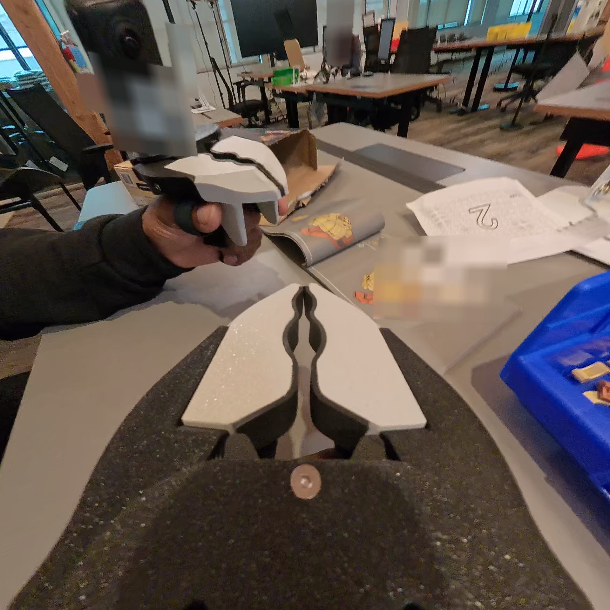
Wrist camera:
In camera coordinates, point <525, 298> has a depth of 0.253 m.
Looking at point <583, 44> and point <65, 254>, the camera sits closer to point <65, 254>.
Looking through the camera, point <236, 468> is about 0.051 m away.
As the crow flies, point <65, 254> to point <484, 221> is 0.487 m.
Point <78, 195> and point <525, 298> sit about 4.363 m from each other.
